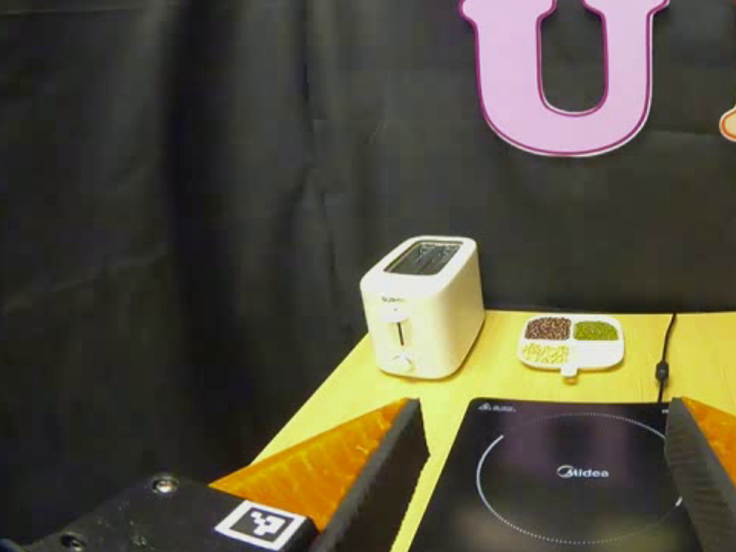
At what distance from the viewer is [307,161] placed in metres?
0.832

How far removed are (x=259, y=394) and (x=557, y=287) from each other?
0.565m

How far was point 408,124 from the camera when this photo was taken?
74.2 cm

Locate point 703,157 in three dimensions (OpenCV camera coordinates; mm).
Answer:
(464, -183, 549)

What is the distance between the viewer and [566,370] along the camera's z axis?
59.8 centimetres

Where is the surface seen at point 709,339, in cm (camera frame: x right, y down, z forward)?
(47.6, 12.7, 58.0)

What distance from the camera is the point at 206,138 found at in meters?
0.711

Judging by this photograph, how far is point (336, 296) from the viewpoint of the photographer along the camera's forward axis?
921 mm

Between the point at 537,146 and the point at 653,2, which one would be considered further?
the point at 537,146

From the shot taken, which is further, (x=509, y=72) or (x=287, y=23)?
(x=287, y=23)

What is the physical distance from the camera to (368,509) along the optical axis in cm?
10.6

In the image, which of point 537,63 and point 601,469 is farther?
point 537,63

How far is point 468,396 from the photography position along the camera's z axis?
60.7 centimetres

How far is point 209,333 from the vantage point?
2.493 ft

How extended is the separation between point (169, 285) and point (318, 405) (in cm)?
27.9

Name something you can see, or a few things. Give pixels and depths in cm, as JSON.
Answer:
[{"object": "white toaster", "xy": [422, 305], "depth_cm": 60.7}, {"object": "cooktop", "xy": [561, 503], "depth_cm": 35.8}]

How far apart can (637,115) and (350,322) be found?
650 mm

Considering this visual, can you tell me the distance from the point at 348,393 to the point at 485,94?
52.3 centimetres
